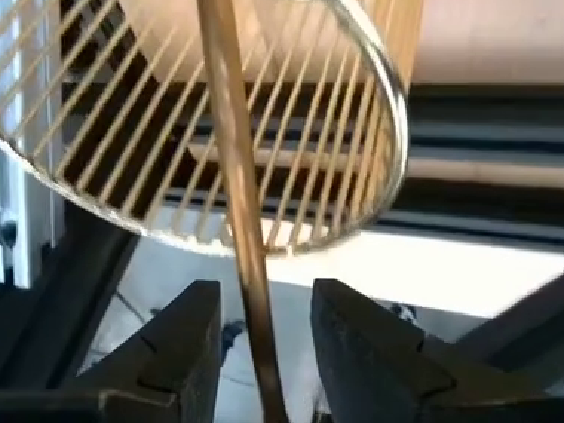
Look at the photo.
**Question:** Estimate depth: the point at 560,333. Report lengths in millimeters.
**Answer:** Around 133 millimeters.

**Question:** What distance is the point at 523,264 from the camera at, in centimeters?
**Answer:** Around 23.4 centimeters.

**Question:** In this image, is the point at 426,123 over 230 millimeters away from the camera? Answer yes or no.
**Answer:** No.

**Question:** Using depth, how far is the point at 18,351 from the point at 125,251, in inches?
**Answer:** Around 1.9 inches.

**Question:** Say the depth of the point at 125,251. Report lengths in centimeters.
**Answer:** Around 17.2 centimeters.

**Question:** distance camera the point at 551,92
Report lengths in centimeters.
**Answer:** Around 16.6 centimeters.

